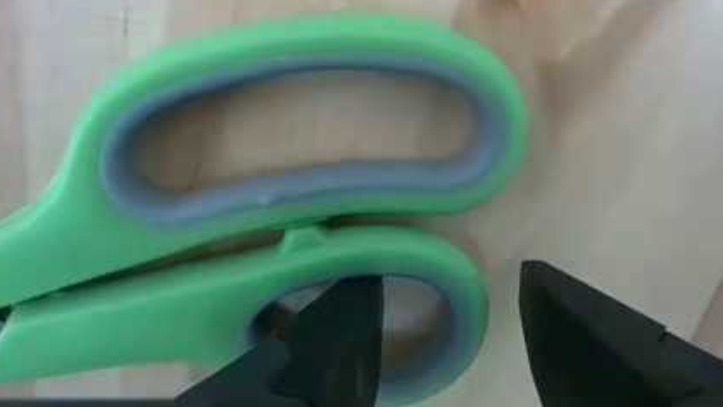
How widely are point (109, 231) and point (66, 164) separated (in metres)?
0.01

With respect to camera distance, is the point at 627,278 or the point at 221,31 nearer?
the point at 221,31

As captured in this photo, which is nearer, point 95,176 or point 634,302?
point 95,176

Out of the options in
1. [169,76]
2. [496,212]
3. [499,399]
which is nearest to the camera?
[169,76]

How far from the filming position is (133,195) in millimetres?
86

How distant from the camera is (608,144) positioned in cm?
9.3

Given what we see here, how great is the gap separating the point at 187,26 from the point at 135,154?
21 mm

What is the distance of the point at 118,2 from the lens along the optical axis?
0.08 m

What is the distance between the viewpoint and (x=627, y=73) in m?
0.09

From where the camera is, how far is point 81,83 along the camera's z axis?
0.266ft

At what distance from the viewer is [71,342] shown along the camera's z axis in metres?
0.10

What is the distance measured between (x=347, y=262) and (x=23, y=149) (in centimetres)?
5.1

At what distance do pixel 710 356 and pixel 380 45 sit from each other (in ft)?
0.19

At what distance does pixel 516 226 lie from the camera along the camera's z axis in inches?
3.89

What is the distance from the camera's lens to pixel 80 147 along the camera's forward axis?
81 millimetres

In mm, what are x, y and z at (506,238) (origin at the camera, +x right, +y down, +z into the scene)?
(26, 6, 100)

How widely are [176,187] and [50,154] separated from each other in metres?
0.02

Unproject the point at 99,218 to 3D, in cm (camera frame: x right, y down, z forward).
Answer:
(-3.9, 0.2, 8.6)

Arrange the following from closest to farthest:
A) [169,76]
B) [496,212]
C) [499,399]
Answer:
[169,76]
[496,212]
[499,399]

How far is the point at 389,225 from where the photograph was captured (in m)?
0.10

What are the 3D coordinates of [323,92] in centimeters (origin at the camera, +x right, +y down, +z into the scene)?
(-0.6, -1.7, 8.5)
